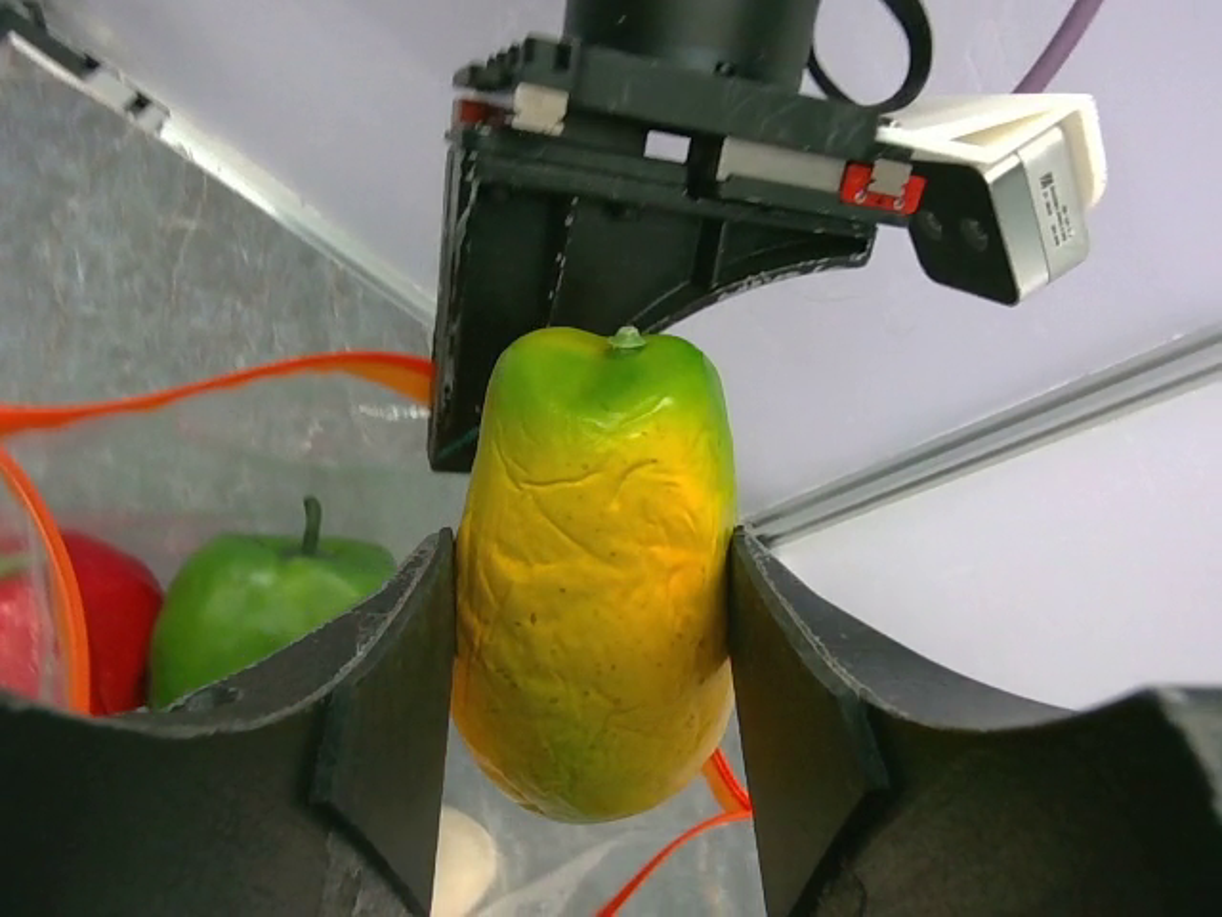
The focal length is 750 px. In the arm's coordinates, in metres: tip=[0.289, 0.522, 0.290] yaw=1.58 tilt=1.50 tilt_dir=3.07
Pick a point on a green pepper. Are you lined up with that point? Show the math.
Green pepper: at (249, 593)
Where the gripper would land if it went straight down: (597, 564)
Offset right in the picture ≈ -0.023 m
Offset up in the picture ≈ 0.022 m, after correcting for the viewing angle (in raw pixels, the point is below the landing spot)
Picture right, in the arm's axes = (cos(yaw), sin(yaw)) = (cos(1.58), sin(1.58)) = (-0.009, 1.000)
Picture up, in the arm's axes = (-sin(yaw), cos(yaw)) = (-1.000, -0.009)
Move = offset right × picture right + offset up × picture up = -0.023 × (-0.009, 1.000) + 0.022 × (-1.000, -0.009) = (-0.022, -0.023) m
Goal = tip + move = (0.289, 0.522) + (-0.022, -0.023) = (0.267, 0.499) m
Distance to move = √((-0.022)² + (-0.023)²) = 0.032 m
Lined up (within 0.02 m)? 0.032 ≥ 0.02, so no
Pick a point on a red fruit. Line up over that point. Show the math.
Red fruit: at (111, 625)
Where the gripper would land if it went straight down: (597, 564)
Offset right in the picture ≈ -0.044 m
Offset up in the picture ≈ 0.016 m, after correcting for the viewing angle (in raw pixels, the point is below the landing spot)
Picture right, in the arm's axes = (cos(yaw), sin(yaw)) = (cos(1.58), sin(1.58)) = (-0.009, 1.000)
Picture up, in the arm's axes = (-sin(yaw), cos(yaw)) = (-1.000, -0.009)
Move = offset right × picture right + offset up × picture up = -0.044 × (-0.009, 1.000) + 0.016 × (-1.000, -0.009) = (-0.016, -0.044) m
Goal = tip + move = (0.289, 0.522) + (-0.016, -0.044) = (0.273, 0.478) m
Distance to move = √((-0.016)² + (-0.044)²) = 0.047 m
Lined up before the move (within 0.02 m)? 0.047 ≥ 0.02, so no
